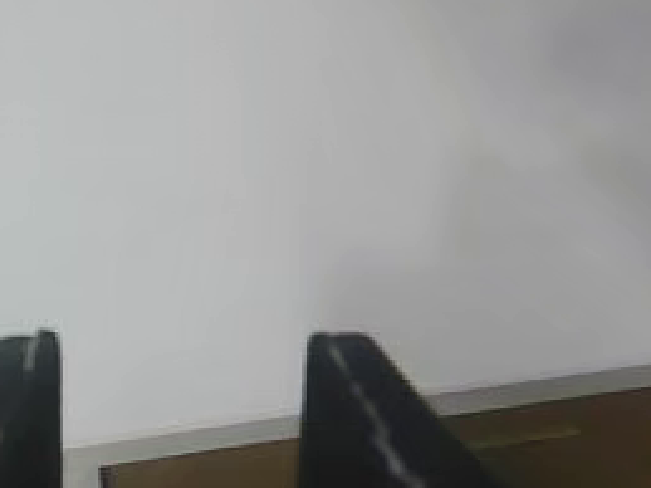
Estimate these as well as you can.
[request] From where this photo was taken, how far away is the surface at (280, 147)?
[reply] 35.9 centimeters
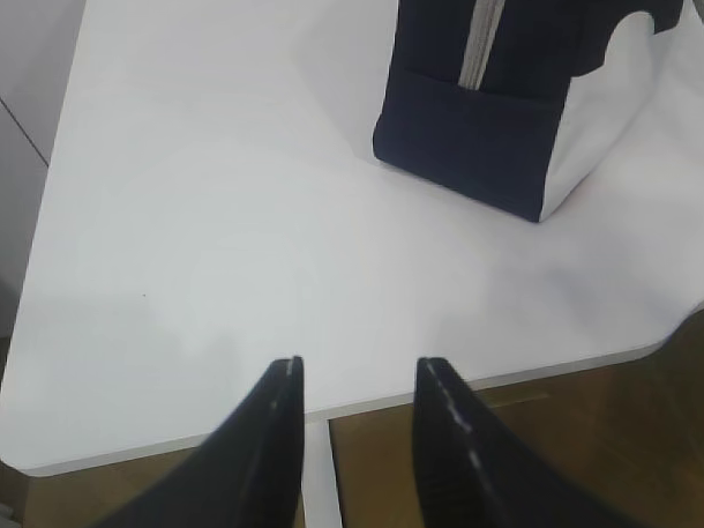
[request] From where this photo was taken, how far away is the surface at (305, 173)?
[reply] 43.9 centimeters
